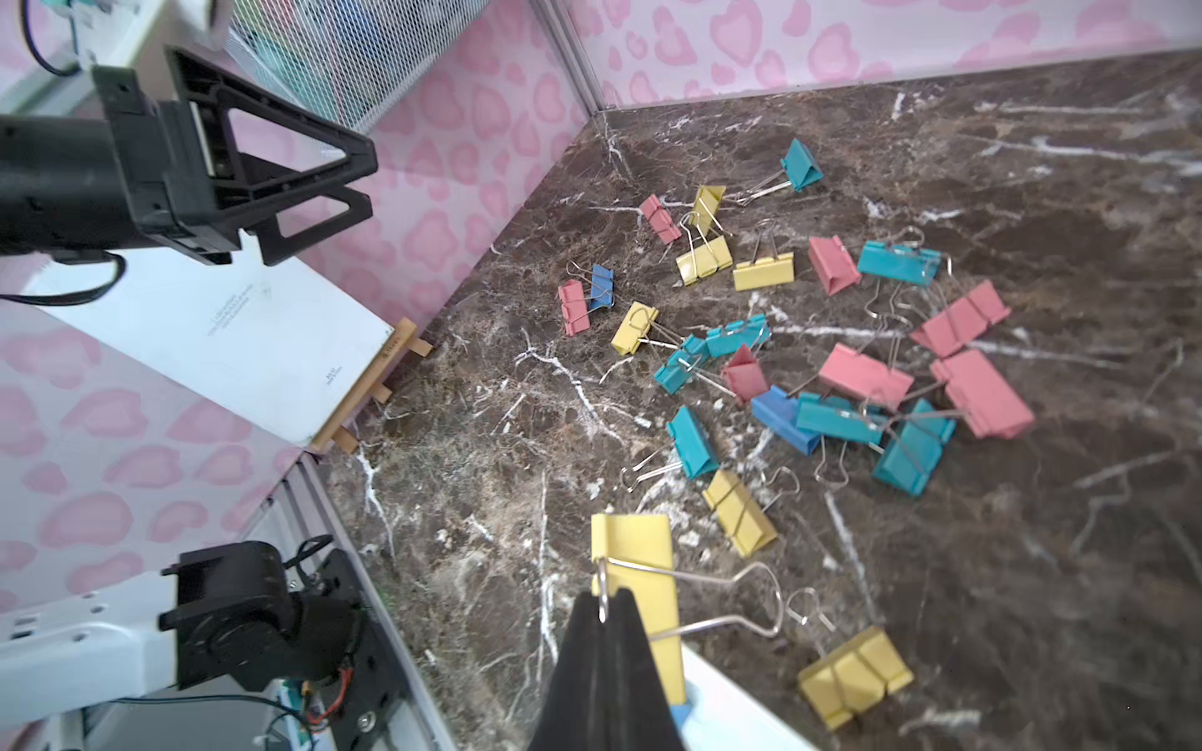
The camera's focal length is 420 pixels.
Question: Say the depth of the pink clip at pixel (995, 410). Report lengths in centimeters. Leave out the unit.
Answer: 24.8

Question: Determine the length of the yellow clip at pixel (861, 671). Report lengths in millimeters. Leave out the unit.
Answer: 51

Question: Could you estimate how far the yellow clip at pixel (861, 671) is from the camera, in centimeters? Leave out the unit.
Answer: 22.0

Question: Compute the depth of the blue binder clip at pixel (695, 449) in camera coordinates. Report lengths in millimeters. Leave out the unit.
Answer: 333

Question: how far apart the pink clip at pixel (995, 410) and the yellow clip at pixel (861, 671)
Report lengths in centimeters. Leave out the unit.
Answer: 16.1

